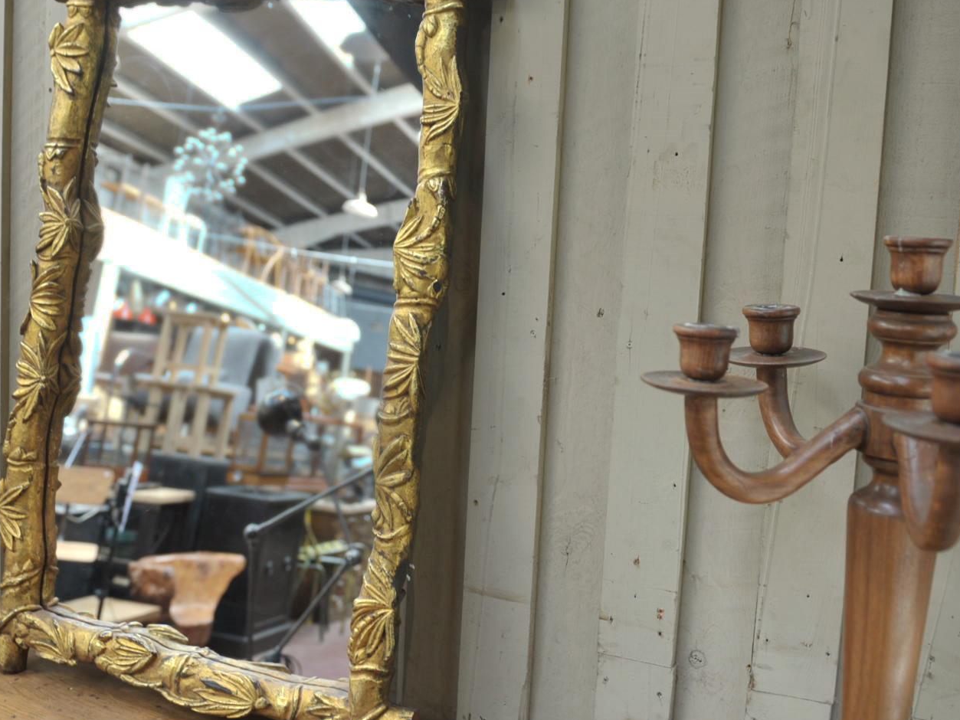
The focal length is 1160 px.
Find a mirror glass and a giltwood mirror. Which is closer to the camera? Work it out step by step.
Mirror glass: pixel (243, 311), depth: about 154.5 cm
Giltwood mirror: pixel (67, 296), depth: about 119.6 cm
Comparison: 119.6 < 154.5
Closer: giltwood mirror
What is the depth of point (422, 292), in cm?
102.7
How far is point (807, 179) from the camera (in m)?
0.96
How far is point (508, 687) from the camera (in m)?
1.09
